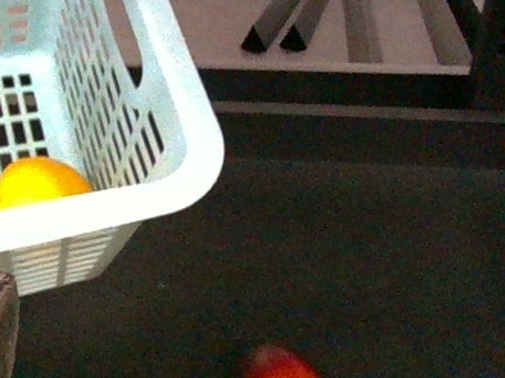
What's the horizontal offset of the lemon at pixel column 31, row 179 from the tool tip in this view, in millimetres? 129 to the left
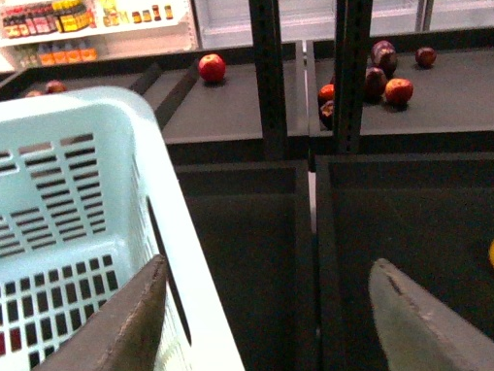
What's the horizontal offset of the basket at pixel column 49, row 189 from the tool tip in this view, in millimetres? 171 to the left
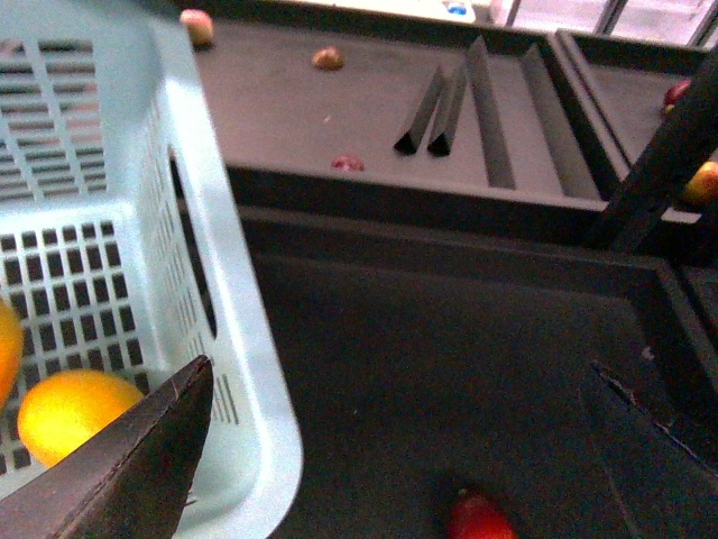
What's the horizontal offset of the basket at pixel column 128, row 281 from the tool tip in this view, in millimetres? 196 to the left
